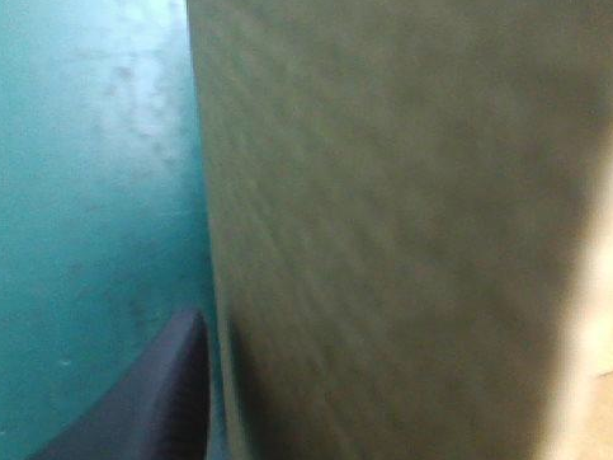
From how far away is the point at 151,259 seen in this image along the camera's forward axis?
201 mm

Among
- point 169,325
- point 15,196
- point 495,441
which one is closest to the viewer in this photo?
point 495,441

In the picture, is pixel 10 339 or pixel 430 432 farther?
pixel 10 339

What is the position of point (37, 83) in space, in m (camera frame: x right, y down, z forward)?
(-0.083, -0.045, 0.188)

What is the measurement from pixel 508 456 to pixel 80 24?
184 millimetres

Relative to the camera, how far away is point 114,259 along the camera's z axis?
7.82 inches

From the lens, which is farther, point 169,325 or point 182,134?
point 182,134

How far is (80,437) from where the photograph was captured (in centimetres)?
7.5

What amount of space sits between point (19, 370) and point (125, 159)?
0.074 meters

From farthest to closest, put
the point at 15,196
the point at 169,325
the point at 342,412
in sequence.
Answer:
1. the point at 15,196
2. the point at 169,325
3. the point at 342,412

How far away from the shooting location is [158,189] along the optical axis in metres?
0.199

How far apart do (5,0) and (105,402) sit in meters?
0.150

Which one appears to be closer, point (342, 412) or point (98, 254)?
point (342, 412)

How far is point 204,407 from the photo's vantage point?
0.111 m

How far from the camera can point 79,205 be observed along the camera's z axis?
0.194m

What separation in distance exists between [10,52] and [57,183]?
42mm

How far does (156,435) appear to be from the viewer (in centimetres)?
7.7

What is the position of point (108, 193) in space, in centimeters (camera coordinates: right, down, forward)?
(-6.3, -1.1, 19.6)

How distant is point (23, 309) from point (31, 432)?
0.129 feet

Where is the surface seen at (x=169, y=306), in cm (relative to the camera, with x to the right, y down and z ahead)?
(-4.5, 2.5, 20.4)

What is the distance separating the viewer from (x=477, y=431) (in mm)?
46

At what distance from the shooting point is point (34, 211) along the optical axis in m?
0.192

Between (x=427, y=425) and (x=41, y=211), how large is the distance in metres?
0.169
